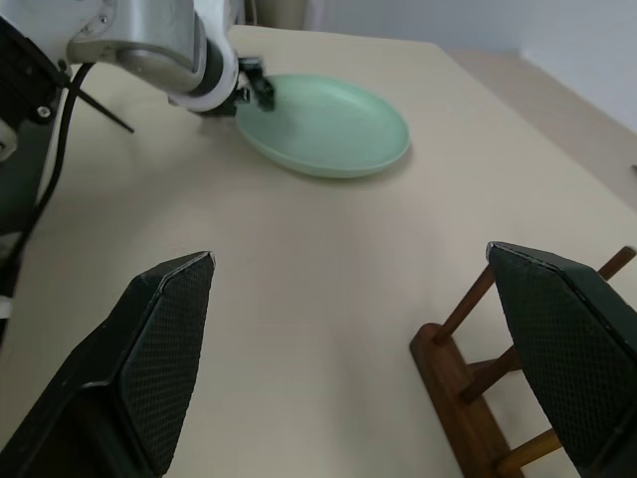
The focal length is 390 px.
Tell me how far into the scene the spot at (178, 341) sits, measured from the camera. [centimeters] About 7.7 cm
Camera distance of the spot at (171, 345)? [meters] About 0.073 m
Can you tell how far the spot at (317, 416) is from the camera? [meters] About 0.218 m
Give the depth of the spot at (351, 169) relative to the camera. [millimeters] About 361 mm
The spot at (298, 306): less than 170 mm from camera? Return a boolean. False
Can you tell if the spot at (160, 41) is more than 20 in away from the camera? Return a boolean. False
